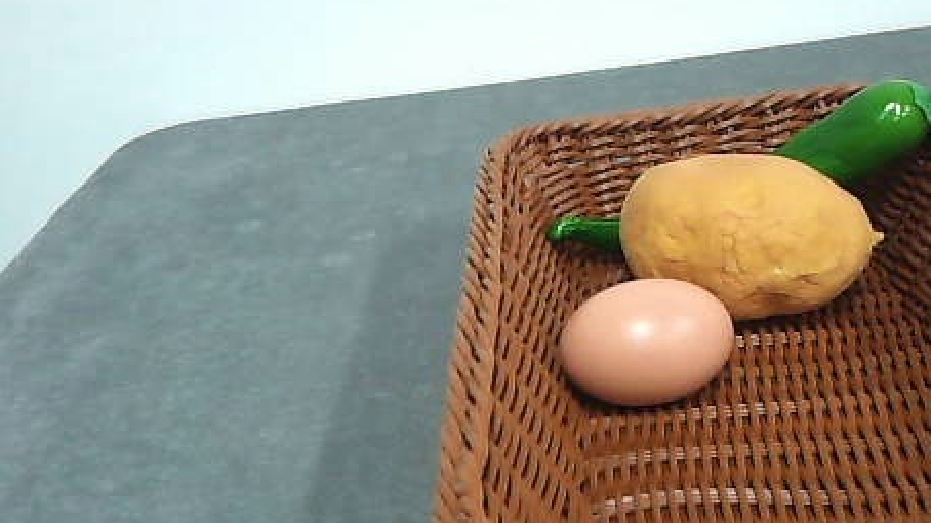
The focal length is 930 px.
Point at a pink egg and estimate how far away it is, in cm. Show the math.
Location: (642, 343)
Endpoints: (560, 342), (733, 342)
Apparent size = 733 - 560 = 173 px
Real size: about 5.9 cm
Depth = focal length * real size / apparent size = 930 * 5.9 / 173 = 31.7 cm
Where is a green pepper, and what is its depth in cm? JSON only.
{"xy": [884, 119], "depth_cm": 37.0}
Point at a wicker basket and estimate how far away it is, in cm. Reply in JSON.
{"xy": [929, 462], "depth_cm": 29.0}
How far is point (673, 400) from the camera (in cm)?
32.1
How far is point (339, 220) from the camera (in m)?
0.526
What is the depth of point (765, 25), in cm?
70.3
